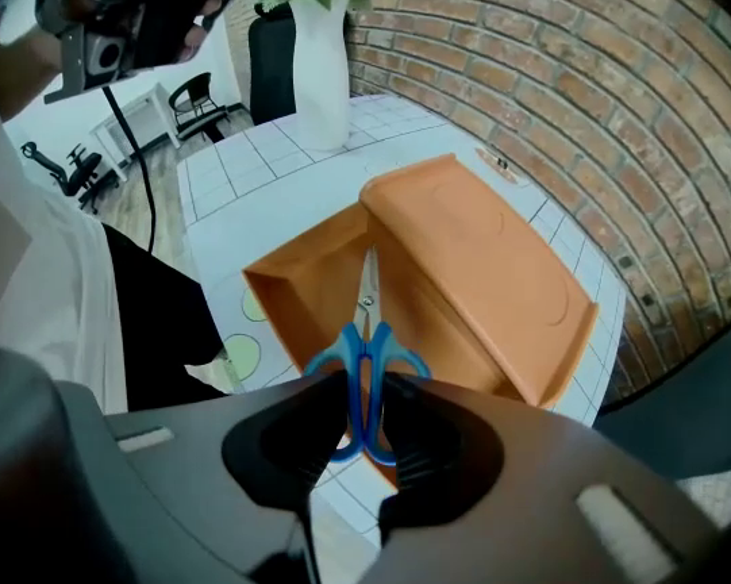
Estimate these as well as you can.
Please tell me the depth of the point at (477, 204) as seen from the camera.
184mm
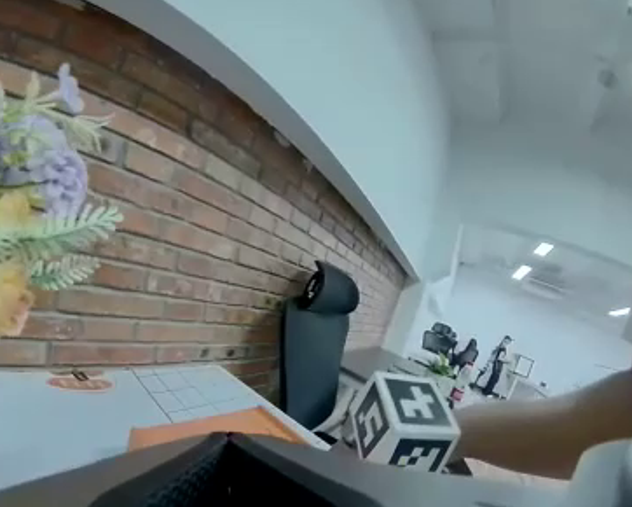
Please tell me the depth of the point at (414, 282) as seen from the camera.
2432mm
